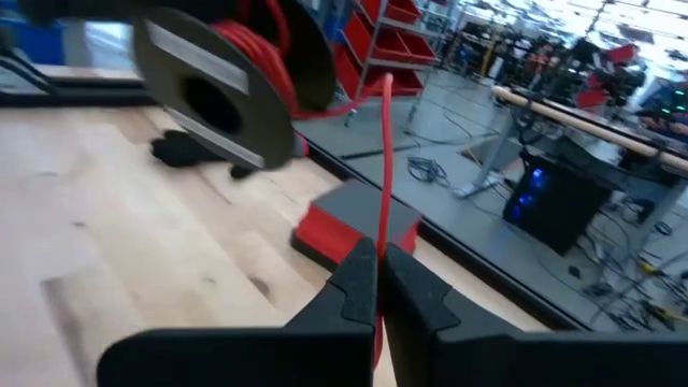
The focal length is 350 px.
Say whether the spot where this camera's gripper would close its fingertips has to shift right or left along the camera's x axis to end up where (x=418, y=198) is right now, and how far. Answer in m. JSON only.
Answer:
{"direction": "right", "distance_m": 0.469}

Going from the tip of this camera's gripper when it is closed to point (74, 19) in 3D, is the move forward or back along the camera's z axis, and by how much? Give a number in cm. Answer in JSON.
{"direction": "forward", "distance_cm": 2.7}

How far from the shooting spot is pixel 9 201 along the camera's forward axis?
0.31 m

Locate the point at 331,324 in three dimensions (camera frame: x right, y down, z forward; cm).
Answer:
(-0.2, 2.2, 5.9)

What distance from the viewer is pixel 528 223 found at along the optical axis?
89.88 inches

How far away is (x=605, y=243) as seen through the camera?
2296 millimetres

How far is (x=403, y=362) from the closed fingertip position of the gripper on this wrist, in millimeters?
37

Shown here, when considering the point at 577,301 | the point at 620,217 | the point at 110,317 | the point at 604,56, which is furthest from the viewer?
the point at 604,56

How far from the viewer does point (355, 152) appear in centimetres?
266.3

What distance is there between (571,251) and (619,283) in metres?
0.30

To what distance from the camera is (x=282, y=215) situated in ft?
1.34

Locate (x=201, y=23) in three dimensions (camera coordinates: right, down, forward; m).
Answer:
(-0.040, -0.048, 0.097)

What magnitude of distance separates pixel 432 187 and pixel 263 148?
8.062ft

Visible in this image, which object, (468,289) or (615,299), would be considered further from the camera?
(615,299)

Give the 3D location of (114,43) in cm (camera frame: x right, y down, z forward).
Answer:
(-91.6, -60.0, 136.5)

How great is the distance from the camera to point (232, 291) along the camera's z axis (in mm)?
294

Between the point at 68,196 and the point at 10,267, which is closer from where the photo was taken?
the point at 10,267

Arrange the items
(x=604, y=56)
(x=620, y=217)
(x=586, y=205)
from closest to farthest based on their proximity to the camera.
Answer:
(x=586, y=205), (x=620, y=217), (x=604, y=56)

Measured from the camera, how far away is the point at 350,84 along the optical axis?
3088mm

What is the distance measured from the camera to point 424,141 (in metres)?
3.41

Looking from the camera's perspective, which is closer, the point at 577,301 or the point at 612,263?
the point at 577,301

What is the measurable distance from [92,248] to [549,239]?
2.46 meters

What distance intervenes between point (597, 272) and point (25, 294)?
2.55 meters

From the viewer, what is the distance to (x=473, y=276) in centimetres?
40.8

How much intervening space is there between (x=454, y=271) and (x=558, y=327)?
117mm

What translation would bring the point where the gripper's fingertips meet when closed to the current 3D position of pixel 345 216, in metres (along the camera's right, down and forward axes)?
(-0.011, 0.003, 0.233)
